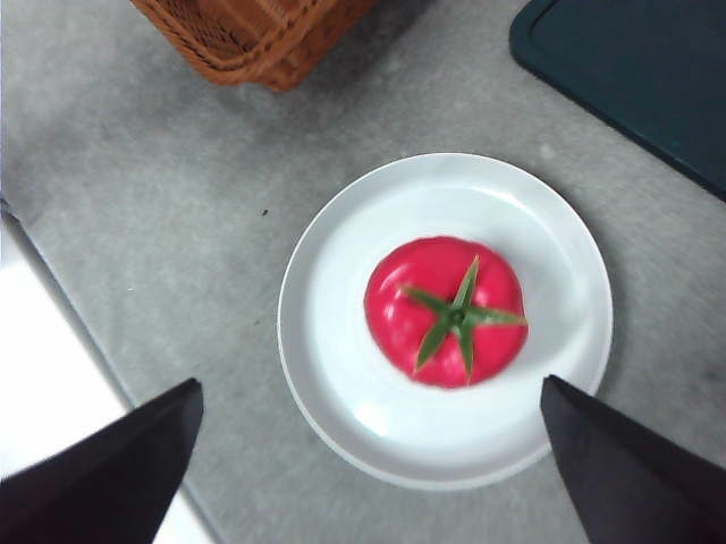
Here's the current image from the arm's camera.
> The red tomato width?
75 millimetres
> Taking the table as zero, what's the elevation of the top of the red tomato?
63 millimetres
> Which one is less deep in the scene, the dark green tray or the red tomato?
the red tomato
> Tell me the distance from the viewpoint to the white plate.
285 millimetres
